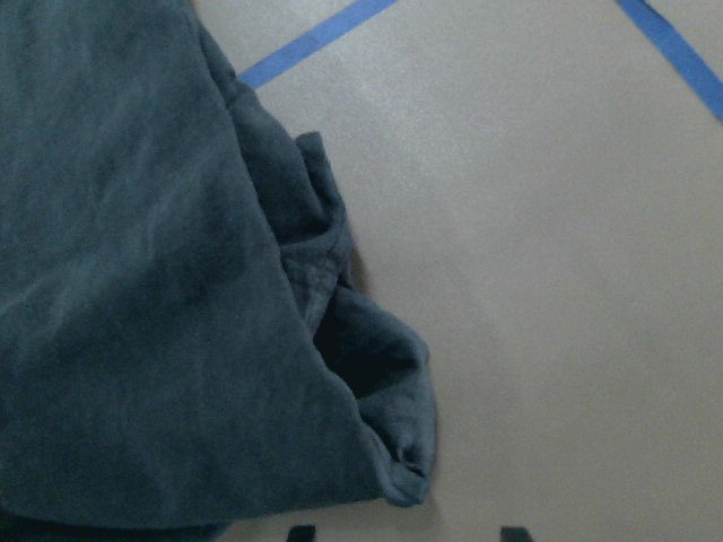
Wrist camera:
the point at (392, 125) to the point at (171, 52) dist (cm) = 8.2
the point at (140, 93) range from camera (cm) = 18.4
nearer of the point at (586, 433) and the point at (392, 125) = point at (586, 433)
